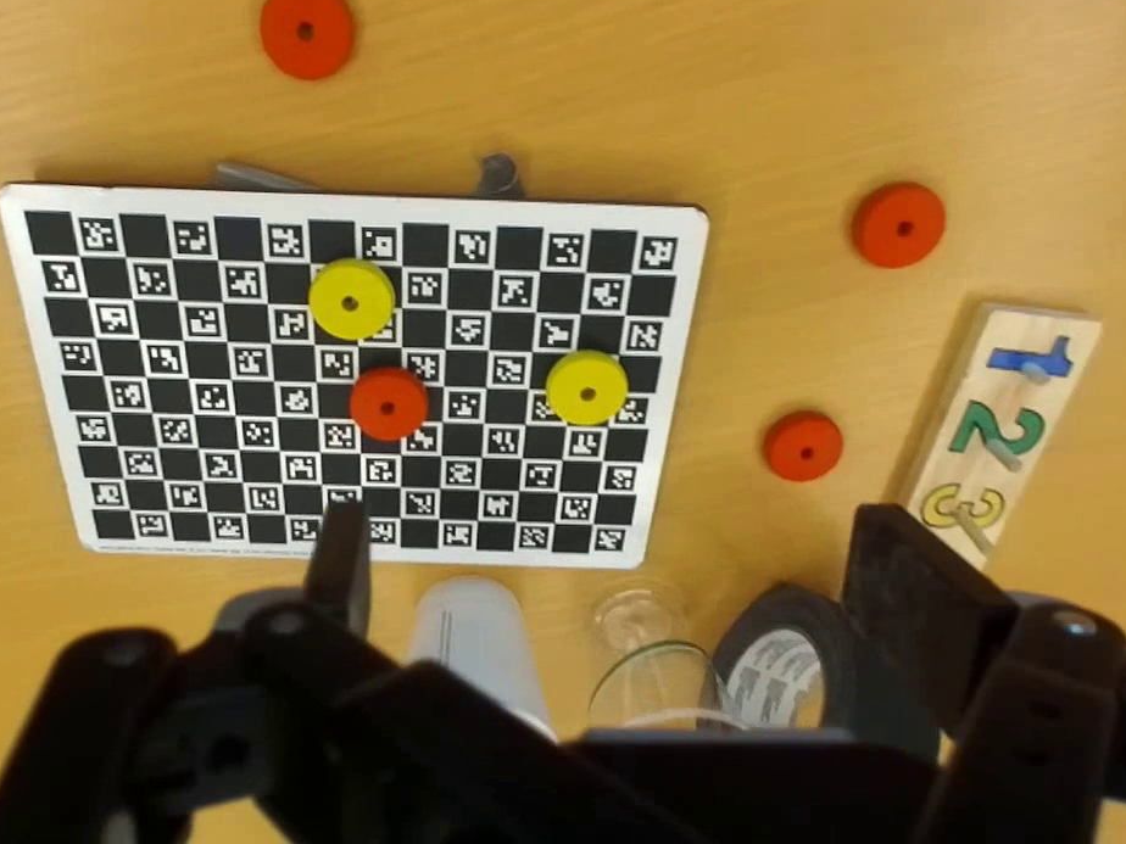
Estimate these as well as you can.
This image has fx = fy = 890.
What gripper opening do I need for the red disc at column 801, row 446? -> 3.7 cm
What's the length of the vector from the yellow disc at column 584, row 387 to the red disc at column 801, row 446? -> 11.9 cm
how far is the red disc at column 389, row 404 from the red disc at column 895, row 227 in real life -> 23.6 cm
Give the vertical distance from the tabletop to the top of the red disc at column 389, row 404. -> 2.5 cm
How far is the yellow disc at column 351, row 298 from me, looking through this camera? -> 39.3 cm
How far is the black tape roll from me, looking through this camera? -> 47.4 cm
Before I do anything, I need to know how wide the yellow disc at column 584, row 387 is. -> 3.7 cm
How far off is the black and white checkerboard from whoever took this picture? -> 42.6 cm
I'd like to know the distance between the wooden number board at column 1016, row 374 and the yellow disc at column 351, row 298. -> 31.1 cm
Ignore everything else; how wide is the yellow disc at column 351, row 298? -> 3.5 cm
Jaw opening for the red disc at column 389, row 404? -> 3.6 cm
